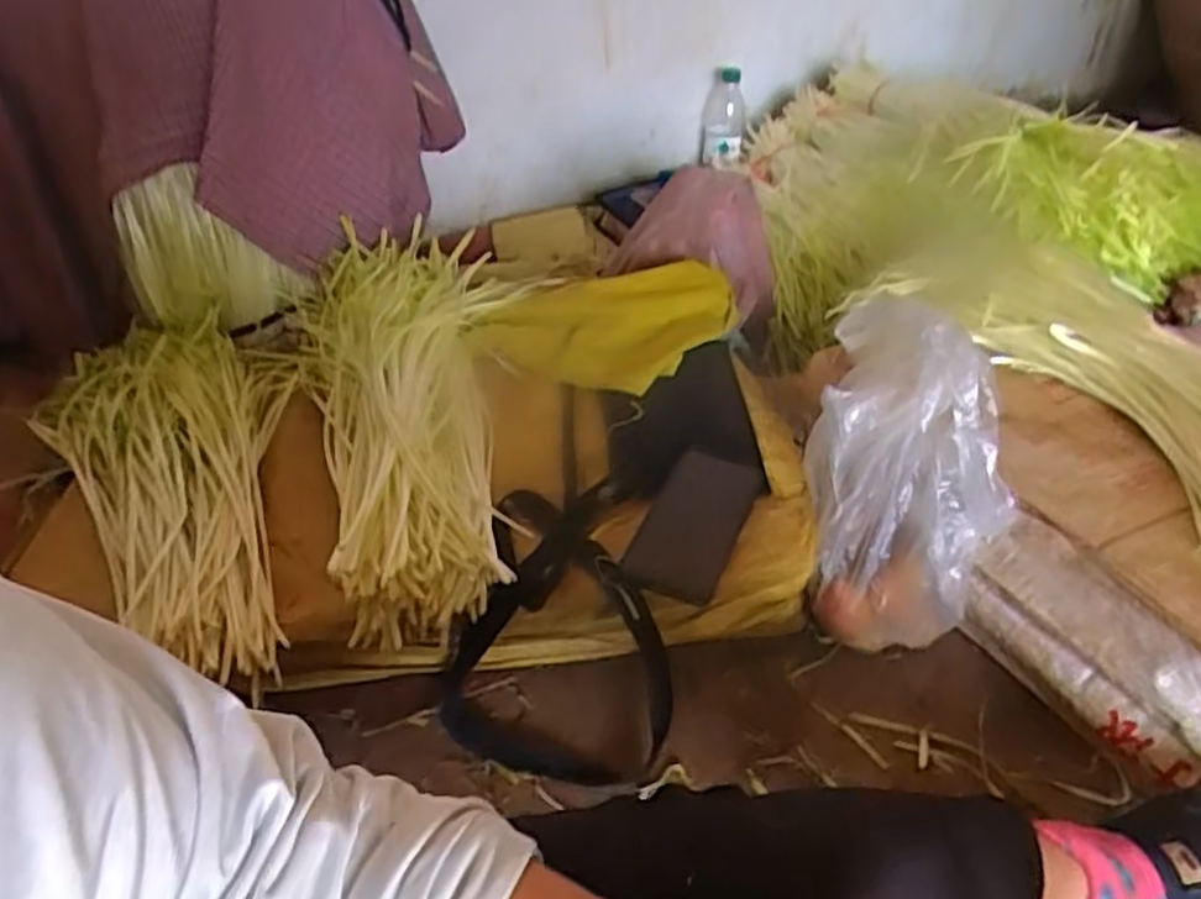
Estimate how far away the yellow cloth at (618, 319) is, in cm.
90.9
